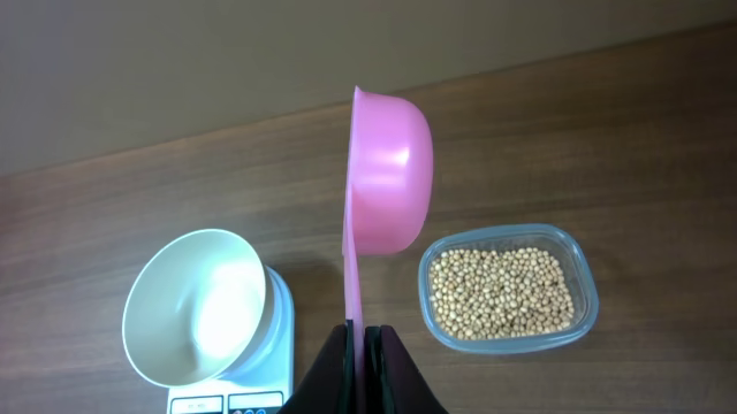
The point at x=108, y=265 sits 57cm from the camera.
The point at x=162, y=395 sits 46cm from the camera.
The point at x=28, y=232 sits 65cm from the camera.
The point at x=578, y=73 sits 54cm from the camera.
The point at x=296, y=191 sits 56cm from the camera.
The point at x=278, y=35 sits 50cm from the camera.
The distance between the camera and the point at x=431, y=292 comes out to 38cm.
